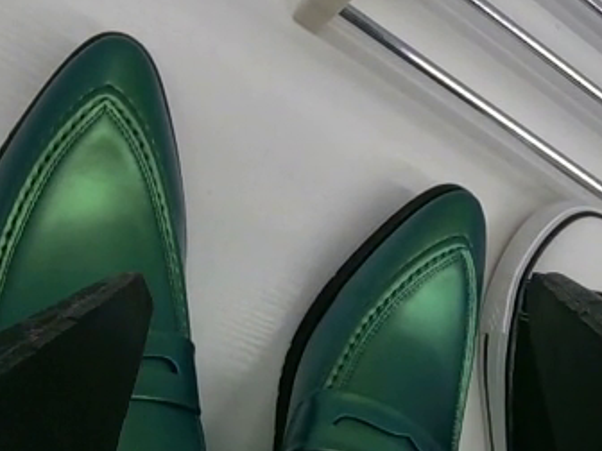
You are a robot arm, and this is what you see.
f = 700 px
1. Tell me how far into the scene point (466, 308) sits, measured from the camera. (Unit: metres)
0.351 metres
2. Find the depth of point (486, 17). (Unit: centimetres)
43.8 centimetres
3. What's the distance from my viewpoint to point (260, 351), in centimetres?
35.9 centimetres
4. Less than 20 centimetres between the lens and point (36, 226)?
Nope
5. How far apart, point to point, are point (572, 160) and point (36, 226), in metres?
0.329 metres
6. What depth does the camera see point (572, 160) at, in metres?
0.448 metres
